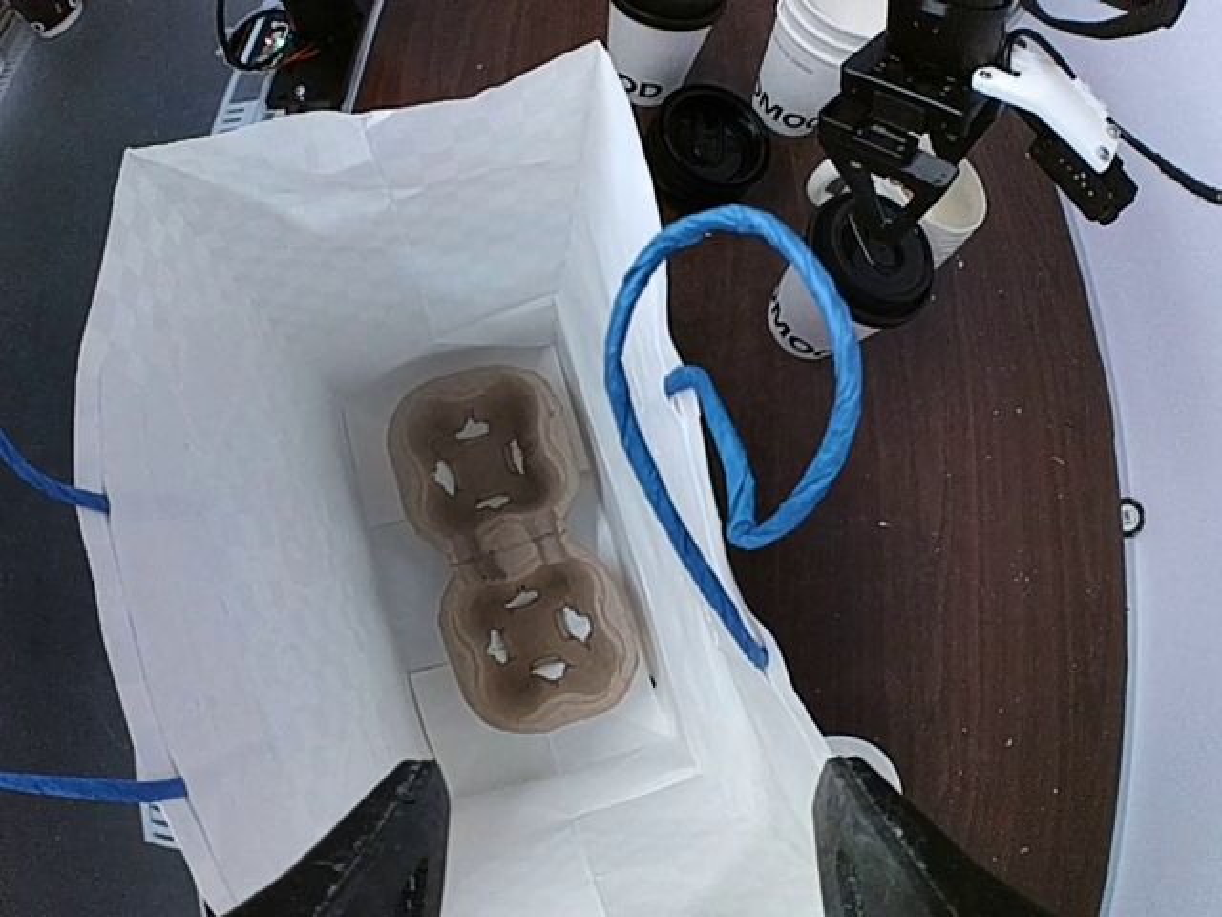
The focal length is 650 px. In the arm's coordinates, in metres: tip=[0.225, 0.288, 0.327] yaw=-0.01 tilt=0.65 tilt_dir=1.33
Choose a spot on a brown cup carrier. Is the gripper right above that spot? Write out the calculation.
Brown cup carrier: at (537, 619)
Spot straight below the gripper: (545, 649)
Gap right in the image ~ -0.005 m
Gap up in the image ~ 0.019 m
Image right, in the arm's axes = (cos(yaw), sin(yaw)) = (cos(-0.01), sin(-0.01)) = (1.000, -0.010)
Image up, in the arm's axes = (-sin(yaw), cos(yaw)) = (0.010, 1.000)
Move = gap right * image right + gap up * image up = -0.005 * (1.000, -0.010) + 0.019 * (0.010, 1.000) = (-0.005, 0.019) m
Target = tip + move = (0.225, 0.288) + (-0.005, 0.019) = (0.220, 0.307) m
Distance to move = sqrt((-0.005)**2 + 0.019**2) = 0.01965 m
Lined up (within 0.02 m)? 0.01965 < 0.02, so yes
